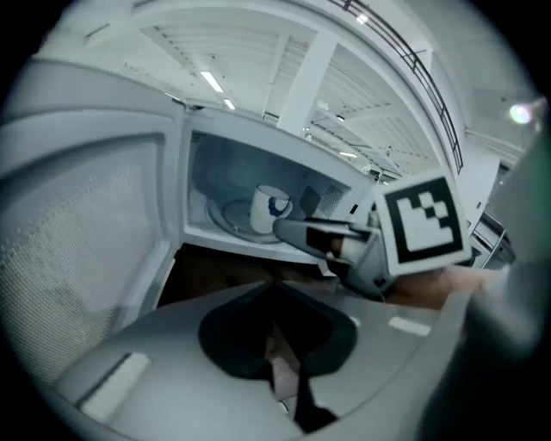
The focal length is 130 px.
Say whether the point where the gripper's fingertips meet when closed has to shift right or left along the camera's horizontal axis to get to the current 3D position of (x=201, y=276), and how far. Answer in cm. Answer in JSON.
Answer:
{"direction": "left", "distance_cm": 13.3}

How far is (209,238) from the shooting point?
0.752 ft

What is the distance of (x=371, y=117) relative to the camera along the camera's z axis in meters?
1.700

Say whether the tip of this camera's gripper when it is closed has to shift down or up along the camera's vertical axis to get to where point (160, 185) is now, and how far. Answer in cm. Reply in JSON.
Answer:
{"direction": "up", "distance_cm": 9.6}

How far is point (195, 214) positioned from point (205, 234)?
0.060 metres

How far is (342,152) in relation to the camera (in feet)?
18.171

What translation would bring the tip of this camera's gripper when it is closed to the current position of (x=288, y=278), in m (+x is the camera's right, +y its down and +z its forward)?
(0.025, 0.072, 0.156)

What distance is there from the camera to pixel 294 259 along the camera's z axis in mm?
289

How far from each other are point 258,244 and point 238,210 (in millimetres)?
131

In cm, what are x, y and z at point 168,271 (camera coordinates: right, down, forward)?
(-17.2, 8.4, 17.1)

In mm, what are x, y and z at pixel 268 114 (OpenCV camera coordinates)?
(-221, -4496, 4609)

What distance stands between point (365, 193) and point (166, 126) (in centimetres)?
31.1

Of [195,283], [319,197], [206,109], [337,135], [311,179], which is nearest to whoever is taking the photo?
[206,109]

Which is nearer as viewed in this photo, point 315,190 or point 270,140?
point 270,140

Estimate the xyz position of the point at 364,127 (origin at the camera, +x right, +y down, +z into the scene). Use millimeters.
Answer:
(2339, -2379, 2523)

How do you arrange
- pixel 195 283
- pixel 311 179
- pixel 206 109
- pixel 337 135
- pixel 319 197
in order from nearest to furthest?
pixel 206 109 < pixel 195 283 < pixel 319 197 < pixel 311 179 < pixel 337 135

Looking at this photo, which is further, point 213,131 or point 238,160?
point 238,160

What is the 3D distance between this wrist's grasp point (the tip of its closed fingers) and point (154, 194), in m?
0.172

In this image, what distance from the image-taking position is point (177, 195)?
16.9cm

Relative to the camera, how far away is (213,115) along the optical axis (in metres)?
0.129

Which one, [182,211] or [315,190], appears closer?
[182,211]

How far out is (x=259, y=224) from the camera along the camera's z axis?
0.282 metres

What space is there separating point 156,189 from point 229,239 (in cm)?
15.3

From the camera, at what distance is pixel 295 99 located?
0.866 meters

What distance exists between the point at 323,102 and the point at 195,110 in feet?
4.796

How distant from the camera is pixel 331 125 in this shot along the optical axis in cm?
128.1

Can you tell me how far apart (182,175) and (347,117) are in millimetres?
3621
